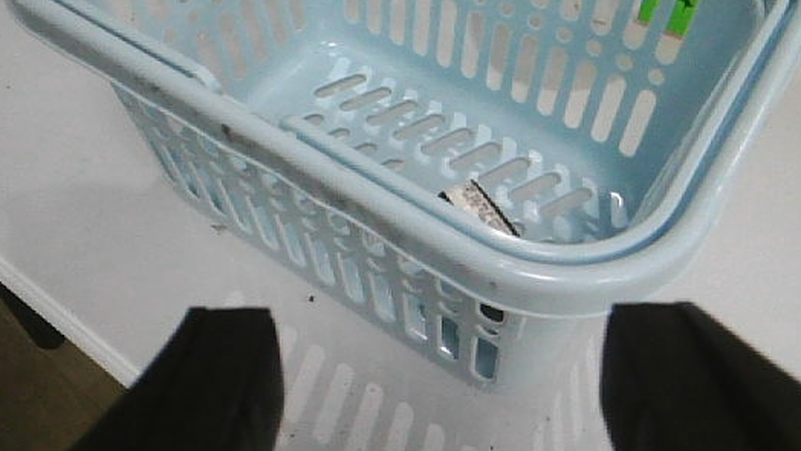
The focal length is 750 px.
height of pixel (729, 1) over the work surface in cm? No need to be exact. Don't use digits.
sixteen centimetres
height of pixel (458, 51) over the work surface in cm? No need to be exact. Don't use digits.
five centimetres
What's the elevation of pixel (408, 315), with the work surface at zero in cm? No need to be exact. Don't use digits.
five centimetres
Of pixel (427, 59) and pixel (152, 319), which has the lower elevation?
pixel (152, 319)
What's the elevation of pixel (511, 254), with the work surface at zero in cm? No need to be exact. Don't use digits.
nineteen centimetres
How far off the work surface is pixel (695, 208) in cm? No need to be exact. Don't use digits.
nineteen centimetres
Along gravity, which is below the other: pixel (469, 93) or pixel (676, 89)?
pixel (469, 93)
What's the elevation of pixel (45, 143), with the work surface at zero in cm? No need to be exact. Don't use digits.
zero centimetres
